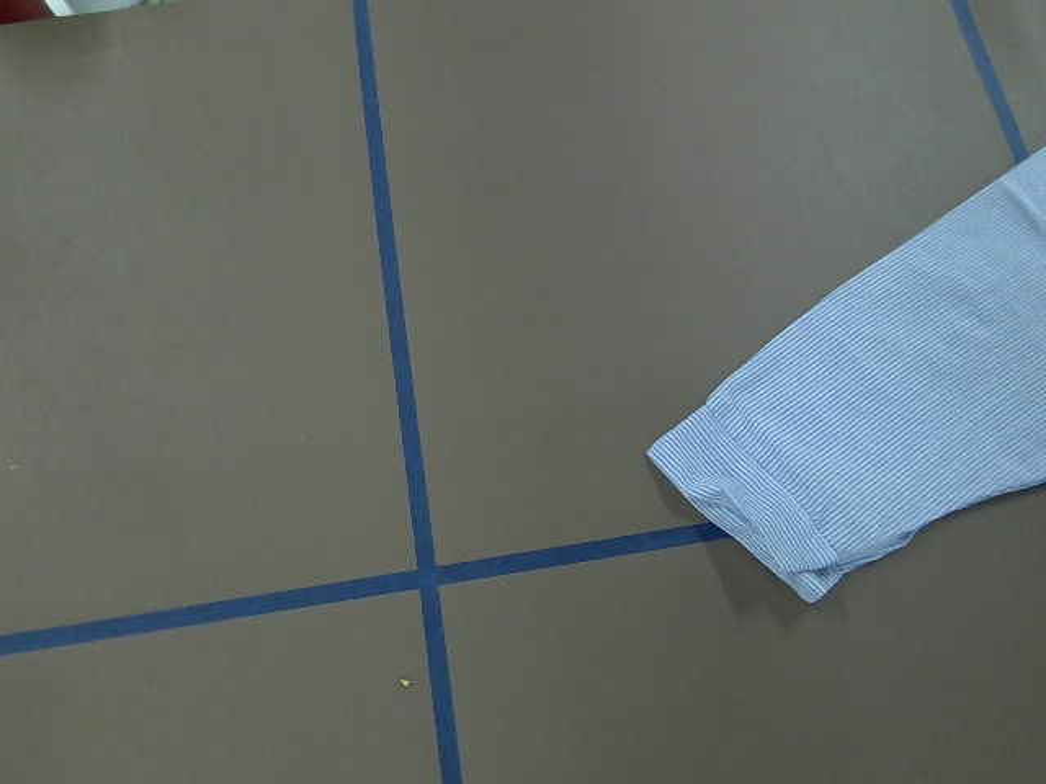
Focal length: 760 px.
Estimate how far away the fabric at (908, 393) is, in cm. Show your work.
True size ≈ 13.8 cm
Edge pixels: (837, 289), (980, 498)
Size in the image = sqrt((980 - 837)^2 + (498 - 289)^2) = 253 px
Distance from the camera = focal length * true size / size in the image = 760 * 13.8 / 253 = 41.5 cm
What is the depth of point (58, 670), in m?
0.39
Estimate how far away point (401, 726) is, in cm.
38.2
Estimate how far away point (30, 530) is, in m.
0.41
